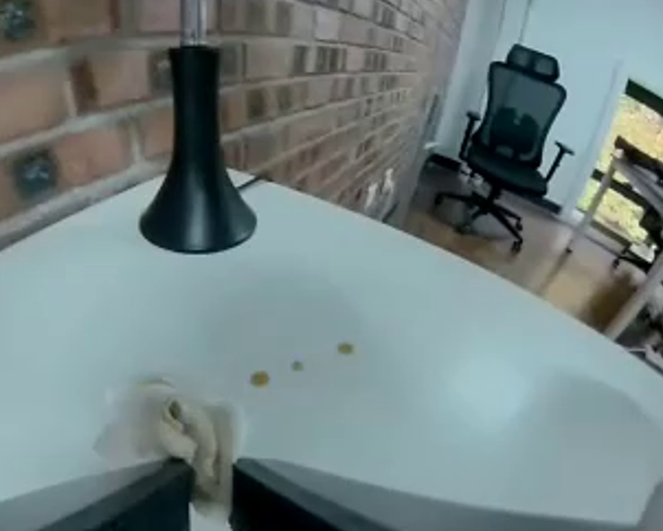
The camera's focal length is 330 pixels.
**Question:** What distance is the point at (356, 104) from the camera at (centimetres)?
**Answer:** roughly 82.9 centimetres

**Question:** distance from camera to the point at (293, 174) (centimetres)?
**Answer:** roughly 64.5 centimetres

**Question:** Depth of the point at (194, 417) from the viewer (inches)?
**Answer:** roughly 3.8 inches

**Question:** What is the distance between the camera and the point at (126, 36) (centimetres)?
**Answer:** roughly 22.3 centimetres

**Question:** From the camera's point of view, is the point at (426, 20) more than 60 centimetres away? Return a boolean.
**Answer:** true

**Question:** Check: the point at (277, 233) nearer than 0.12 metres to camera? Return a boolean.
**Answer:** false

